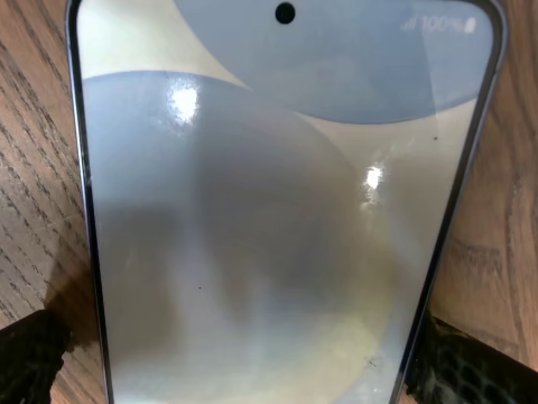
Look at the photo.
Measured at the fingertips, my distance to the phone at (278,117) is 2.2 in.
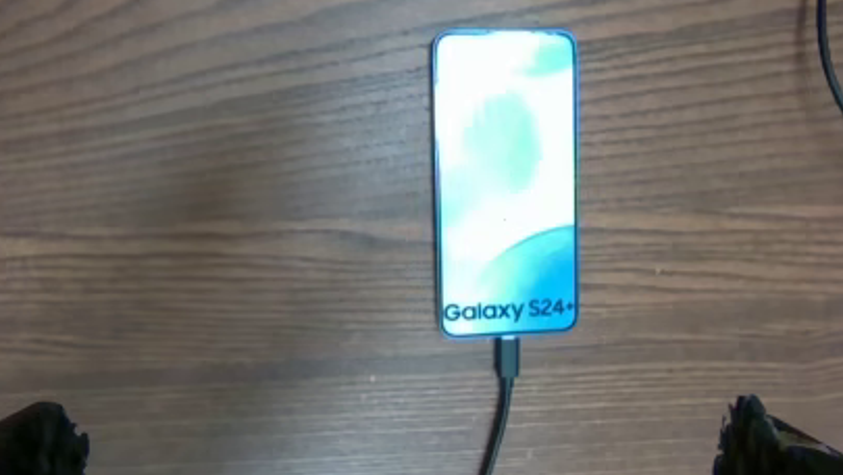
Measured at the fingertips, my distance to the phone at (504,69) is 10.8 in.
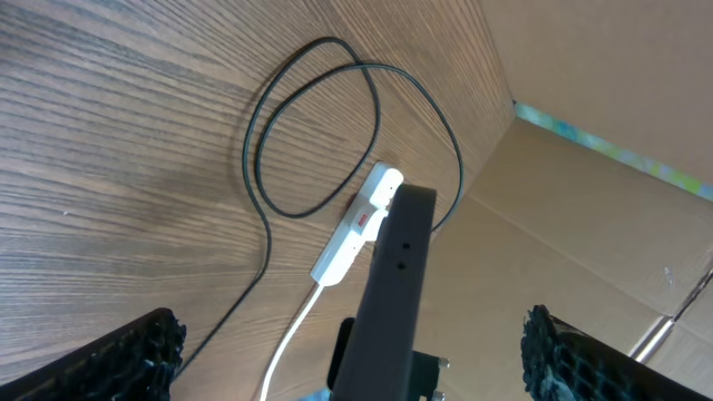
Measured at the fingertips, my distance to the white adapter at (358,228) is 16.1 in.
